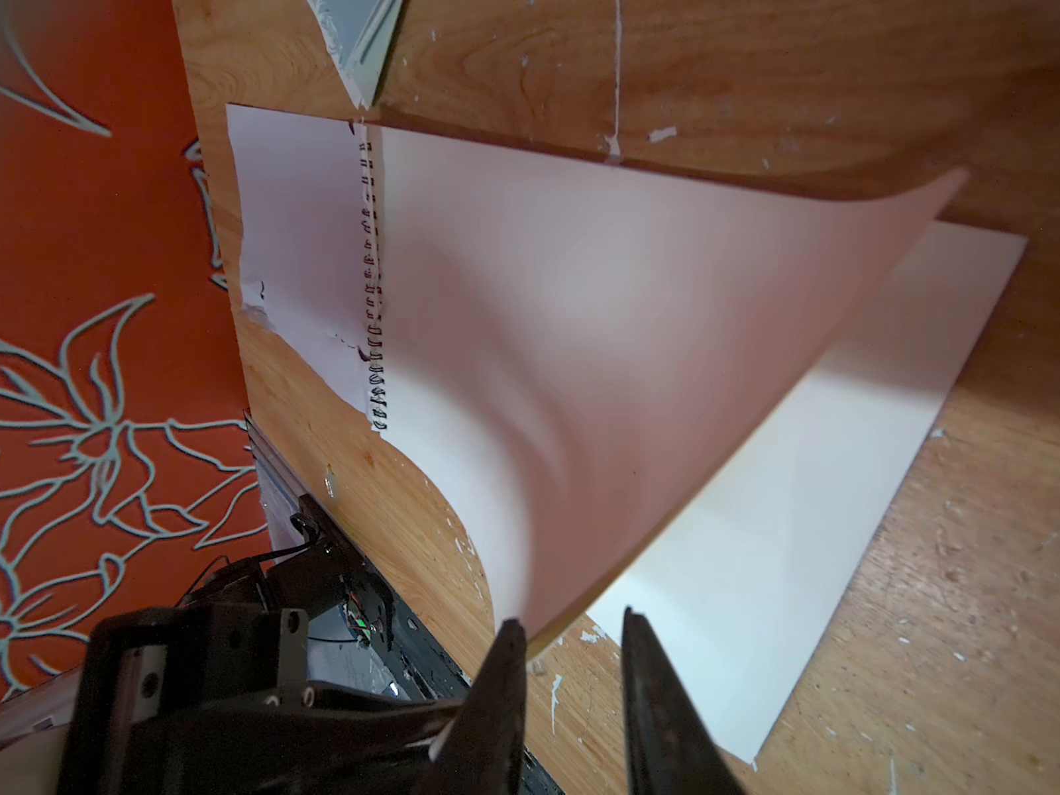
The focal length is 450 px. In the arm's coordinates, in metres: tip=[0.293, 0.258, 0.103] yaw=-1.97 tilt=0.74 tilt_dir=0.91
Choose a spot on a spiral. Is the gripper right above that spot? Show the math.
Spiral: at (375, 274)
Where the gripper would land: (738, 489)
Offset right in the picture ≈ -0.245 m
Offset up in the picture ≈ 0.059 m
Picture right, in the arm's axes = (cos(yaw), sin(yaw)) = (cos(-1.97), sin(-1.97)) = (-0.389, -0.921)
Picture up, in the arm's axes = (-sin(yaw), cos(yaw)) = (0.921, -0.389)
Move = offset right · picture right + offset up · picture up = -0.245 · (-0.389, -0.921) + 0.059 · (0.921, -0.389) = (0.150, 0.203) m
Goal = tip + move = (0.293, 0.258) + (0.150, 0.203) = (0.443, 0.461) m
Length of the move = √(0.150² + 0.203²) = 0.252 m
Lined up (within 0.02 m)? 0.252 ≥ 0.02, so no
